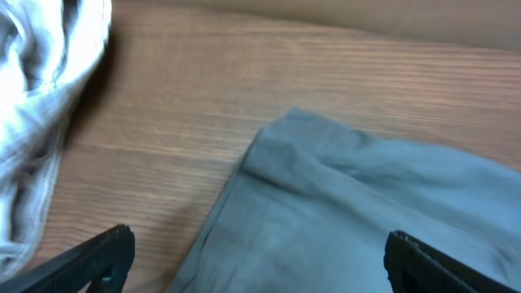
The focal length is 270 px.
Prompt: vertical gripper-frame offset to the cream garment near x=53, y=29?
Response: up 65 mm

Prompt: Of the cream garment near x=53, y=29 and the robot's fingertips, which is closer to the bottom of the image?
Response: the robot's fingertips

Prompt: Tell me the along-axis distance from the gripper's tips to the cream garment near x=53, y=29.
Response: 161 mm

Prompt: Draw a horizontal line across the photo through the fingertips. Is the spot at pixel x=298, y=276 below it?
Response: yes

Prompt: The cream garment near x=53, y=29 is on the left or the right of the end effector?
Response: left

